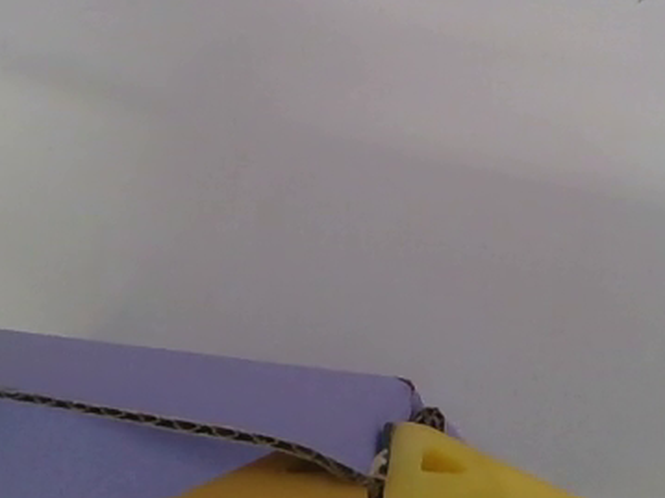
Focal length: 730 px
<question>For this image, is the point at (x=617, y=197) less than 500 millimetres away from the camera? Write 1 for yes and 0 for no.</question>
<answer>1</answer>
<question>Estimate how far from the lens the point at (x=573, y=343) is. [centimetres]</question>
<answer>Approx. 20.8 centimetres</answer>
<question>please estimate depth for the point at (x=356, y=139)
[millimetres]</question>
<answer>Approx. 254 millimetres</answer>
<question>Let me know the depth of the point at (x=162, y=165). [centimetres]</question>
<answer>Approx. 27.4 centimetres</answer>
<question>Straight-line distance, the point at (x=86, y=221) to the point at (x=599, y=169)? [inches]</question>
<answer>Approx. 7.2 inches</answer>
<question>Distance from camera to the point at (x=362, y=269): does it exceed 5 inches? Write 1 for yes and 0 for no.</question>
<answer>1</answer>
